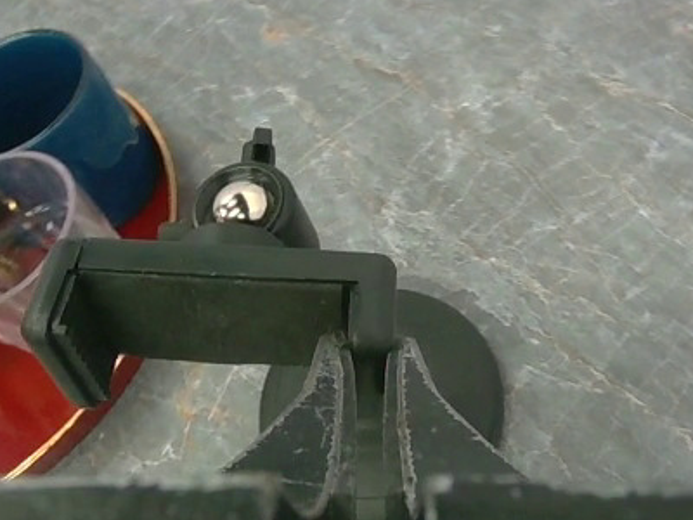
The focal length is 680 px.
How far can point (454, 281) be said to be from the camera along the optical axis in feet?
1.105

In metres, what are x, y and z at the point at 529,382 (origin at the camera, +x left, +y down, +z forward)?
(-0.083, 0.055, 0.303)

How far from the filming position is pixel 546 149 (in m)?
0.361

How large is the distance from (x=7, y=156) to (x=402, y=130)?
204 mm

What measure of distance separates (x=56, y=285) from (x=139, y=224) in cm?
26.7

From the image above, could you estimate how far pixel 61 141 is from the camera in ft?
1.111

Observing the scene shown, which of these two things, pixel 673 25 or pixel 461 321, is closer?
pixel 461 321

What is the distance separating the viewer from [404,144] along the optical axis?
387 millimetres

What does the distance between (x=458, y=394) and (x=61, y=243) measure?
0.198m

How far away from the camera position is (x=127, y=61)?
1.591 ft

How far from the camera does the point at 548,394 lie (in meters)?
0.298

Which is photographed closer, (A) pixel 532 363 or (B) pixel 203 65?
(A) pixel 532 363

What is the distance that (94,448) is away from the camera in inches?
13.48

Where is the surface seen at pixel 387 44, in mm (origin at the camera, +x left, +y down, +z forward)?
(-26, -137, 430)

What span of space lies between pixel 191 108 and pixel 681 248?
0.306m

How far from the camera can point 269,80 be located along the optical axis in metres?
0.440

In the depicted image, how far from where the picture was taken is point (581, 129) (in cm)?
36.2

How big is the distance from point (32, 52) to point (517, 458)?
329 mm

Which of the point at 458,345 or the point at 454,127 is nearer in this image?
the point at 458,345

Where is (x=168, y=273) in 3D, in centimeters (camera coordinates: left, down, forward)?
(3.6, 0.3, 14.2)

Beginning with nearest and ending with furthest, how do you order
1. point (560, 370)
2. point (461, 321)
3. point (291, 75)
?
1. point (560, 370)
2. point (461, 321)
3. point (291, 75)

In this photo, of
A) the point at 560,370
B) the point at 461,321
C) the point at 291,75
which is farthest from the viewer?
the point at 291,75

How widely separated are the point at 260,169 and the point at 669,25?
317 mm
